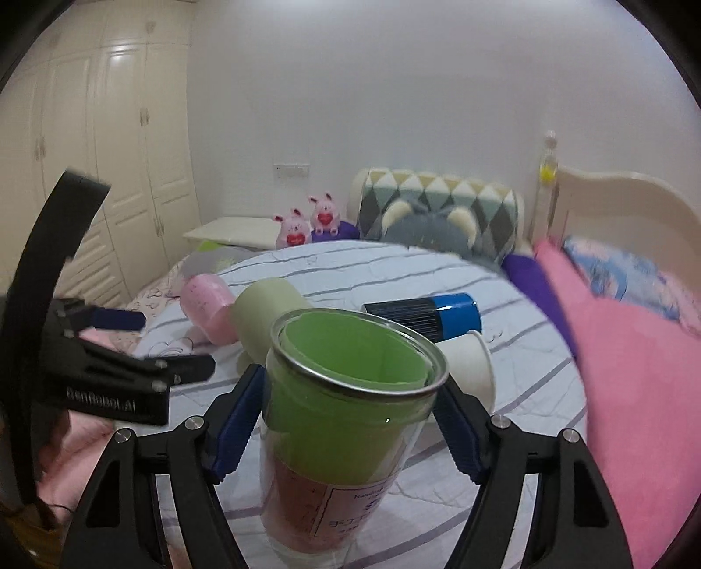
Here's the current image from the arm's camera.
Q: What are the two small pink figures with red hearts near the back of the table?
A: Pink animal figurines
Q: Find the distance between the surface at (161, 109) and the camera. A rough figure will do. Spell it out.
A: One hundred nineteen centimetres
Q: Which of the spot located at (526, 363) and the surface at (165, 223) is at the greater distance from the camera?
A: The surface at (165, 223)
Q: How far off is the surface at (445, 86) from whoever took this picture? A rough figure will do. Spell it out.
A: Eighty-three centimetres
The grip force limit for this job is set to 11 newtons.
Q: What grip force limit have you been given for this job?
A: My grip force limit is 11 newtons.
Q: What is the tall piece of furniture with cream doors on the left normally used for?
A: Storing clothes and belongings
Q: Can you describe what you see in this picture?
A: A gripper holds a clear, metal-rimmed container with a green inside above a white striped round table with cups and other items, in a bedroom with a cream wardrobe and a pink-covered bed.
